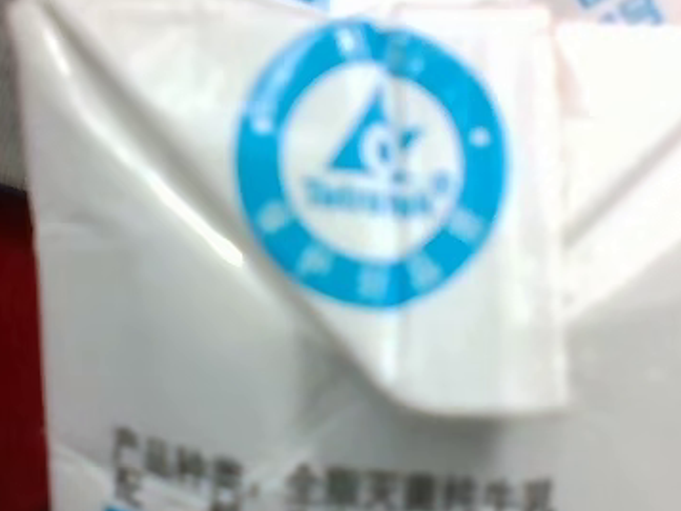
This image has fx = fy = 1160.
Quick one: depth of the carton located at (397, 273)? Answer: Somewhere near 6.4 cm.
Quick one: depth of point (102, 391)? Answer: Somewhere near 6.8 cm.
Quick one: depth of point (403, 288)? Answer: Somewhere near 6.4 cm.
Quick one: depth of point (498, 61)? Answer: Somewhere near 6.5 cm.
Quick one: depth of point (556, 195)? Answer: Somewhere near 6.5 cm.
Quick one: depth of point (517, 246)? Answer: Somewhere near 6.4 cm.
